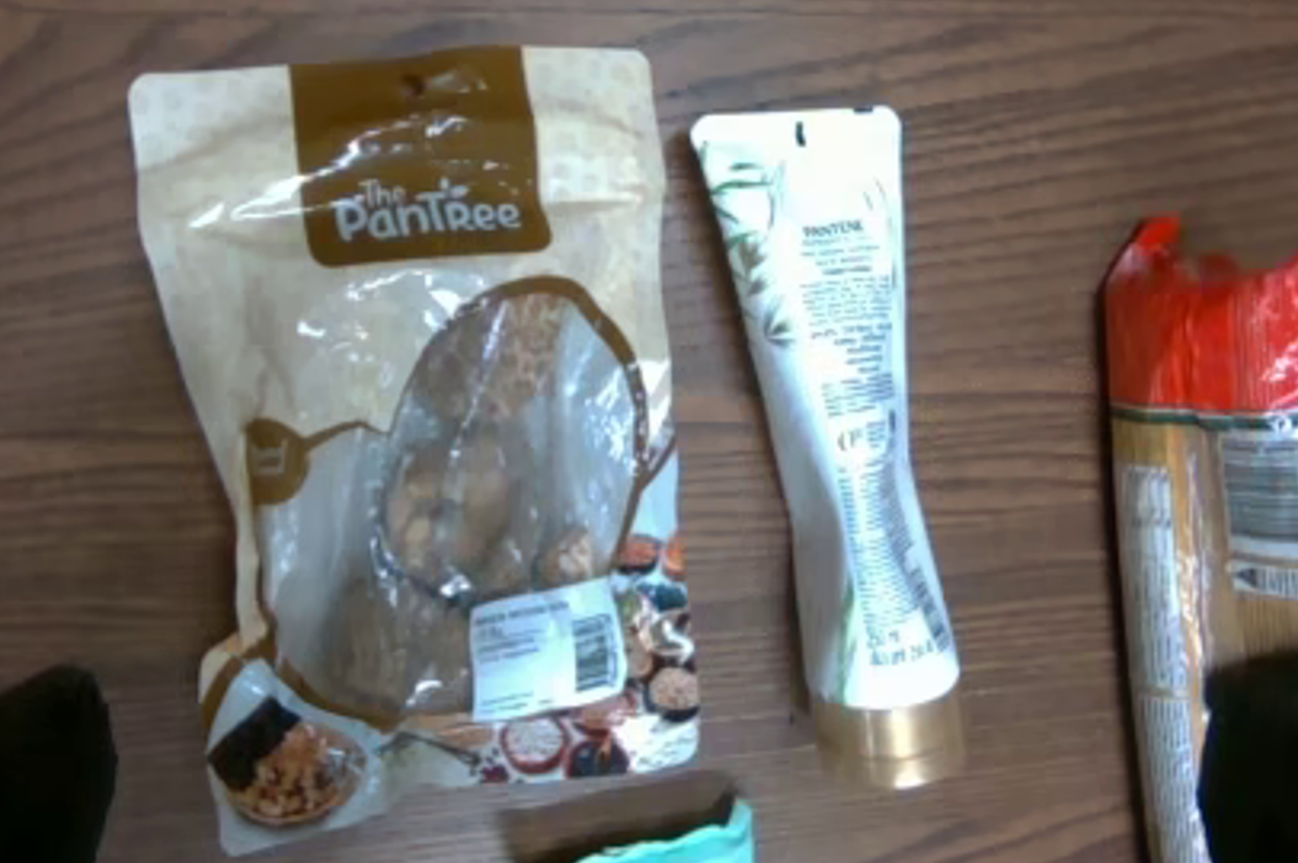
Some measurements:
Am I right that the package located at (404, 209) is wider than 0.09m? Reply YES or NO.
YES
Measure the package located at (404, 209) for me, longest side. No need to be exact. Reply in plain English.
Along its longest axis, the package located at (404, 209) measures 0.22m.
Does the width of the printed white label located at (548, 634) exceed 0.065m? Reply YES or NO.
NO
